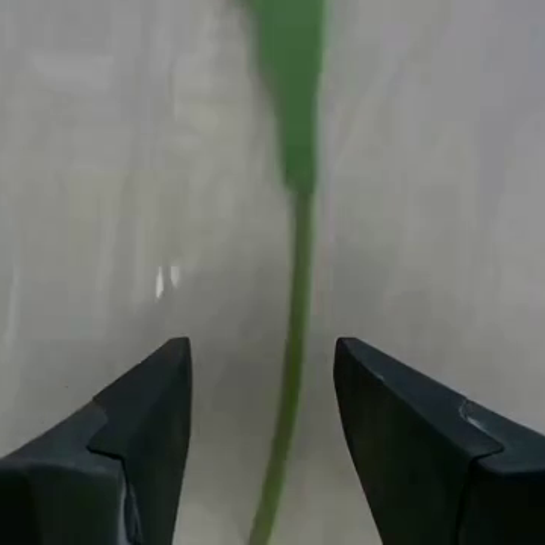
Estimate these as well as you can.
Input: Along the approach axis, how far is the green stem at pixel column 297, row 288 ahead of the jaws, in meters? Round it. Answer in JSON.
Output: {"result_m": 0.02}
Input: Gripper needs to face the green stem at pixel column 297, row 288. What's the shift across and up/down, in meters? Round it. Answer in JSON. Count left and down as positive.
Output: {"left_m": -0.01, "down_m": -0.01}
